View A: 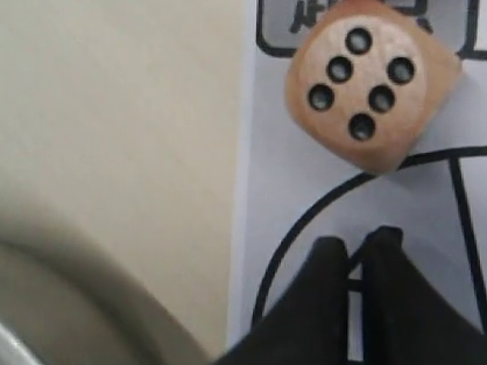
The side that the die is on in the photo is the right.
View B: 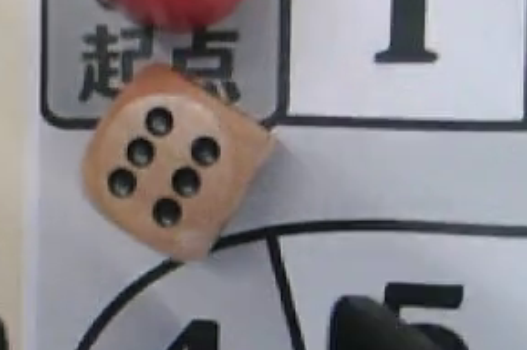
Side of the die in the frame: left.
